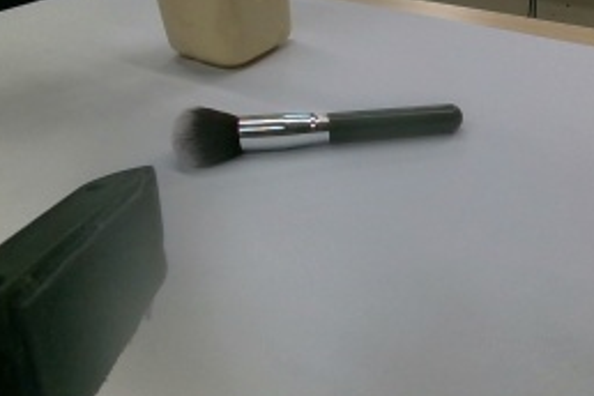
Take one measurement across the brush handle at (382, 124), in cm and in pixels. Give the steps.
Real span ~ 7.7 cm
Edge pixels: (331, 128), (462, 118)
Span in the image = sqrt((462 - 331)**2 + (128 - 118)**2) = 131 px
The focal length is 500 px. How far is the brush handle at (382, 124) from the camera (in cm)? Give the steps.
Distance from the camera = focal length * real span / span in the image = 500 * 7.7 / 131 = 29.4 cm
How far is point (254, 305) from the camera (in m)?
0.20
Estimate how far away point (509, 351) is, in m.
0.18
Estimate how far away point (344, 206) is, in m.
0.25
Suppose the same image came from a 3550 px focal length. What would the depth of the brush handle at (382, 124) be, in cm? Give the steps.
Distance from the camera = focal length * real span / span in the image = 3550 * 7.7 / 131 = 208.7 cm
